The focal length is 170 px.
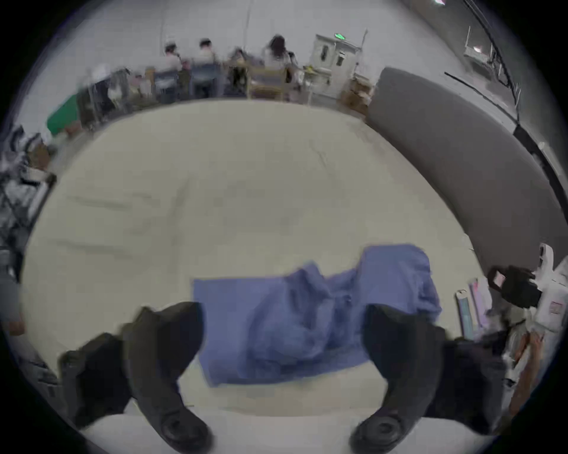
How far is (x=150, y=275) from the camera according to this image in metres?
0.229

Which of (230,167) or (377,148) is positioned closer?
(230,167)

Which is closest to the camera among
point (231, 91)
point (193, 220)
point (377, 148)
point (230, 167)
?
point (193, 220)

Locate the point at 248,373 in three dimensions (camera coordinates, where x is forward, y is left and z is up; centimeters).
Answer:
(16.9, 4.9, -19.7)

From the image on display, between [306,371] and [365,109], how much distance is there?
225.99 inches

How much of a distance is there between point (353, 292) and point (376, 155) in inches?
25.79

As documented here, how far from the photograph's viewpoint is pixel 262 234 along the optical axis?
0.317 metres

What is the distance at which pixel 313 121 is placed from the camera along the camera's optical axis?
790 mm

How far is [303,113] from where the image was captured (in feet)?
2.860

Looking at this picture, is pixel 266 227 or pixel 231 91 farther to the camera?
pixel 231 91

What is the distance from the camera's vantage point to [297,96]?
282.7cm

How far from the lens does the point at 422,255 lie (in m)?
0.308

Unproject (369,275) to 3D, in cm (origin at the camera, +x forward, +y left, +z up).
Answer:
(28.4, -16.0, -8.9)

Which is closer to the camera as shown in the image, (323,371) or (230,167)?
(323,371)

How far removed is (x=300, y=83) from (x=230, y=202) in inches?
184.61

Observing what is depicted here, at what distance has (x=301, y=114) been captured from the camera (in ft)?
2.748

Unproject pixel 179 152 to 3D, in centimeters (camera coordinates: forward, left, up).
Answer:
(45.3, 34.9, 25.1)

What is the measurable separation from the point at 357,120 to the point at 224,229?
131.0cm

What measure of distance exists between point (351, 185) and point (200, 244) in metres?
0.423

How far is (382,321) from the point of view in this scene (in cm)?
6.5

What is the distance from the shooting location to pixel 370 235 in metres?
0.357

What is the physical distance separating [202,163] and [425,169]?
1.014 meters

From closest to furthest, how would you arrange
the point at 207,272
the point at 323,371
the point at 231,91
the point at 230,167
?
1. the point at 323,371
2. the point at 207,272
3. the point at 230,167
4. the point at 231,91
